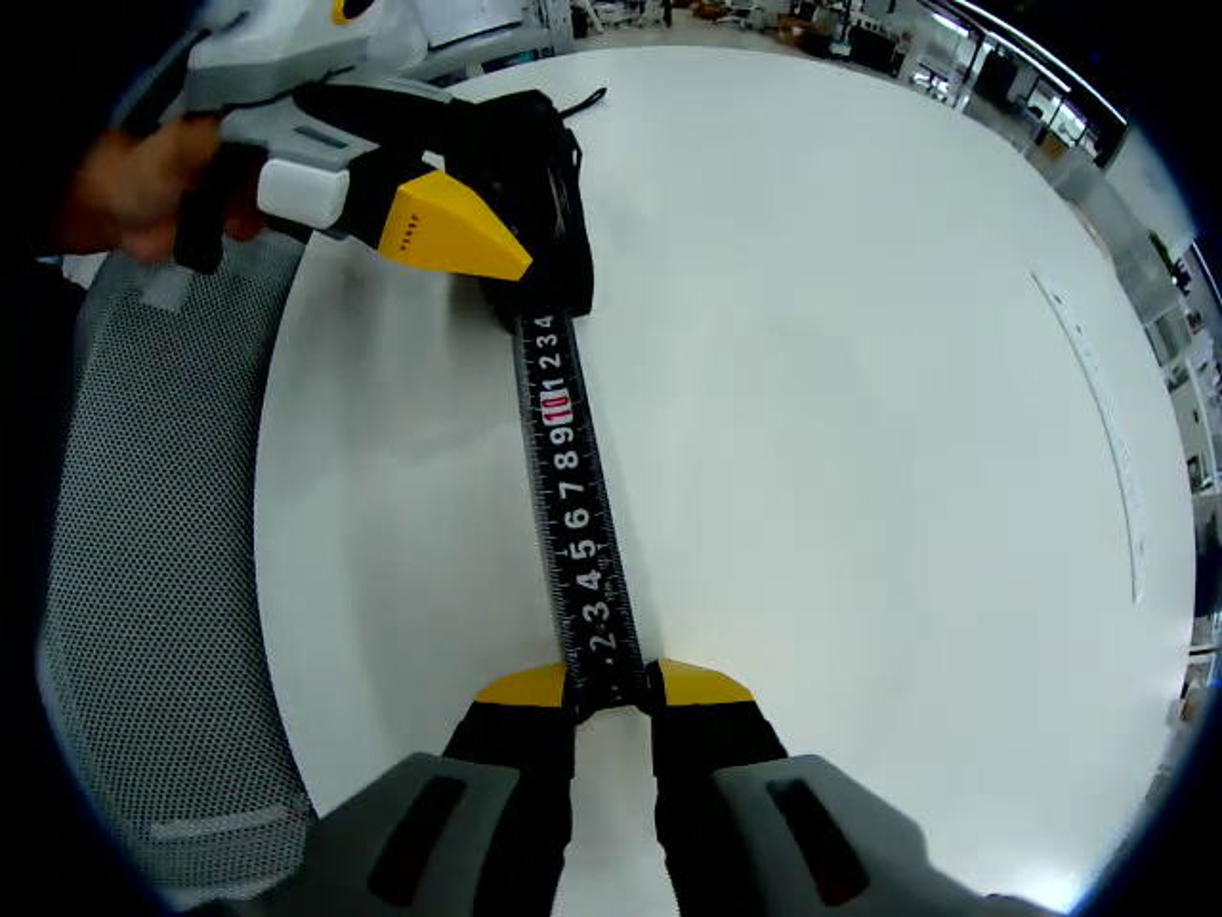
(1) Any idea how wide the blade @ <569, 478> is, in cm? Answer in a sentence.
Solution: The width across the blade @ <569, 478> works out to 2.2 cm.
